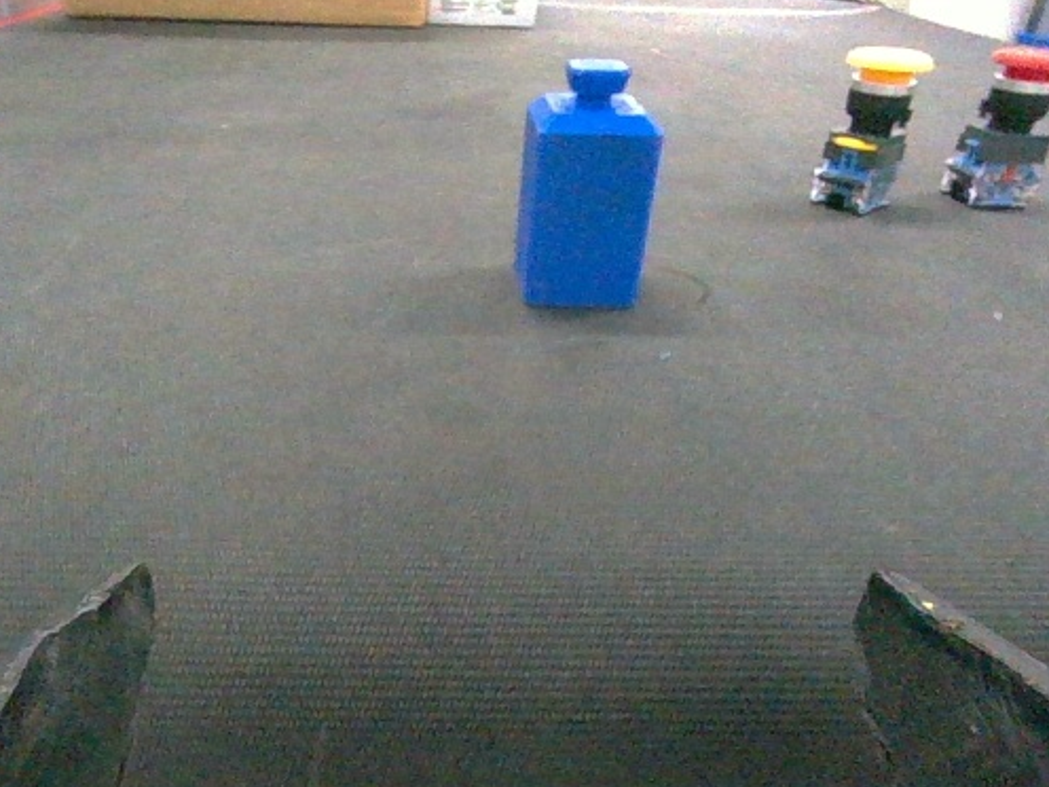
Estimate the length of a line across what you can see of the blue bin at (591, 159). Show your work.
Actual span ≈ 9.2 cm
Edge pixels: (580, 306), (600, 60)
Span in pixels = sqrt((600 - 580)^2 + (306 - 60)^2) = 247 px
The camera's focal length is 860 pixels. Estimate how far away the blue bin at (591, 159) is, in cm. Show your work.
Distance from the camera = focal length * actual span / span in pixels = 860 * 9.2 / 247 = 32.0 cm
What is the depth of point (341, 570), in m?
0.219
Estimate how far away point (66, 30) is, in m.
0.987
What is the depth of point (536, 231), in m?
0.329
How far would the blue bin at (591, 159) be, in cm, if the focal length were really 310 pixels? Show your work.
Distance from the camera = focal length * actual span / span in pixels = 310 * 9.2 / 247 = 11.5 cm
